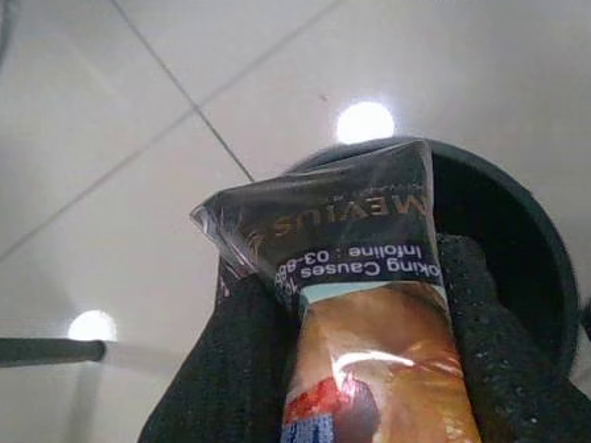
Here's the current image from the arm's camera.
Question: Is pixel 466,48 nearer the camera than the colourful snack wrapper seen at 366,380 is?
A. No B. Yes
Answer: A. No

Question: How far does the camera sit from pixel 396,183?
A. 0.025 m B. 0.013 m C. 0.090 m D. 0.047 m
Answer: C. 0.090 m

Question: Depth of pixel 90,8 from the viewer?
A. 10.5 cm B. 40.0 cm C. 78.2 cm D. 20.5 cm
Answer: C. 78.2 cm

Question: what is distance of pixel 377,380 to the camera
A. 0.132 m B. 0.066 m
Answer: B. 0.066 m

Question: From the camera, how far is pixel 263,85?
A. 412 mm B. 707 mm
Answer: B. 707 mm

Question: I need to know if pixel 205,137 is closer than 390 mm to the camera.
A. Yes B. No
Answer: B. No

